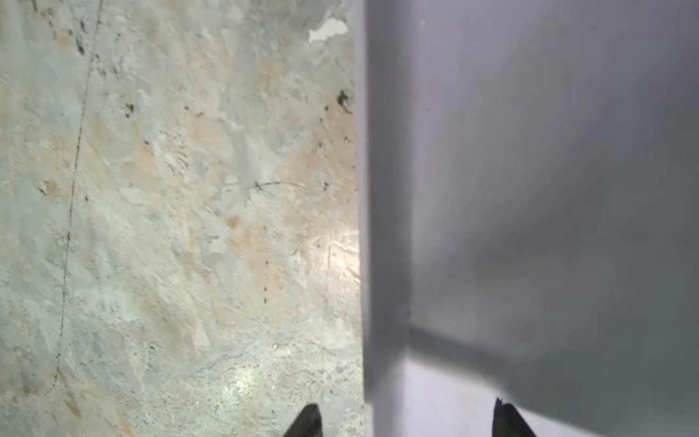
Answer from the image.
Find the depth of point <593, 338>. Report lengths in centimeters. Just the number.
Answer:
8.2
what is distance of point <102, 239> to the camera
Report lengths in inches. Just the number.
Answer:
6.5
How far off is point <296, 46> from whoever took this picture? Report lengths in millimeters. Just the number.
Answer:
100
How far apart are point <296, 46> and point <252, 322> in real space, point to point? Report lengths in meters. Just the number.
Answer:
0.090
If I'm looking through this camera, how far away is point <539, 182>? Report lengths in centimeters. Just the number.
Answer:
7.8
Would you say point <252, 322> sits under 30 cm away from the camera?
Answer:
Yes.
